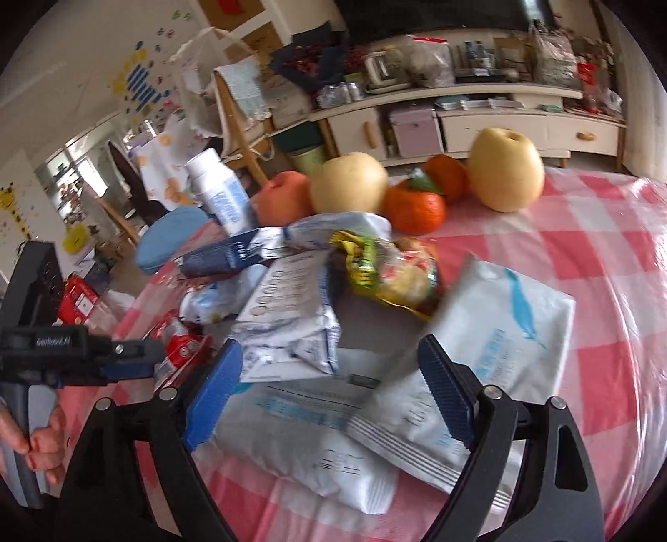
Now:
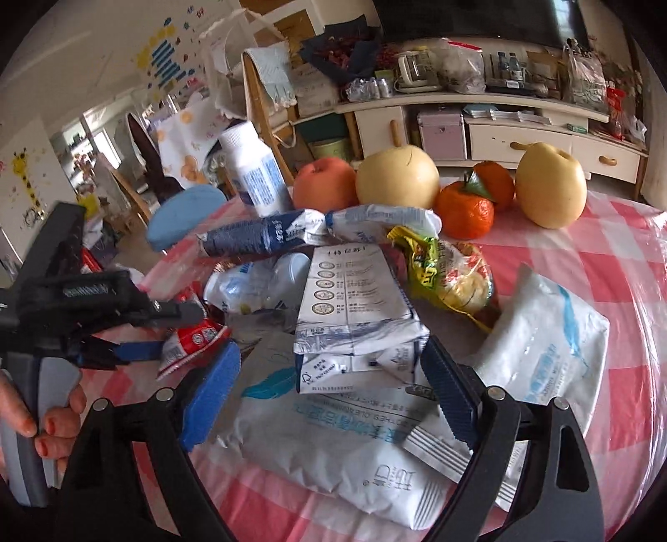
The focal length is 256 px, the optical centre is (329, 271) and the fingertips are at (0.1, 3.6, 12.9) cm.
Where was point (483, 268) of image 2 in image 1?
[423, 261]
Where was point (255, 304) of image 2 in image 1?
[224, 312]
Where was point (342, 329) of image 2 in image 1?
[263, 325]
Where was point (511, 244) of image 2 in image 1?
[464, 233]
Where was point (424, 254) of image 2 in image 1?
[360, 255]
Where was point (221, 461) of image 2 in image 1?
[203, 455]
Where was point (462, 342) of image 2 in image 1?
[406, 335]
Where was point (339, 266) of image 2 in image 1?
[290, 273]
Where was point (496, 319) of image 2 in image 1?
[434, 310]
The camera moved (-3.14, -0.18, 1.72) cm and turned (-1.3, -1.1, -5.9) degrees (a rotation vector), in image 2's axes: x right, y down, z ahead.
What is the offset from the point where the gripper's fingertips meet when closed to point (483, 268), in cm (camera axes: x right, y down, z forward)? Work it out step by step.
In image 1: (423, 261)
Lens distortion: too large to triangulate
Depth: about 13.4 cm
Right of the camera: about 9.3 cm
Down from the camera: about -0.2 cm
From the fingertips = (right, down, depth) - fingertips = (9.3, -0.2, 13.4) - (0.1, 3.6, 12.9) = (9.2, -3.8, 0.5) cm
If I closed now, would that point be between the fingertips? no
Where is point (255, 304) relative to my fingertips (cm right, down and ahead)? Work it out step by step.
In image 1: (224, 312)
Lens distortion: too large to triangulate
Depth: about 16.8 cm
Right of the camera = (x - centre x) * depth / focal length = (255 - 329) * 16.8 / 256 = -4.9 cm
Down from the camera = (y - centre y) * depth / focal length = (304 - 271) * 16.8 / 256 = 2.2 cm
From the fingertips = (right, down, depth) - fingertips = (-4.9, 2.2, 16.8) - (0.1, 3.6, 12.9) = (-5.0, -1.4, 3.9) cm
If I closed now, would that point be between the fingertips? no
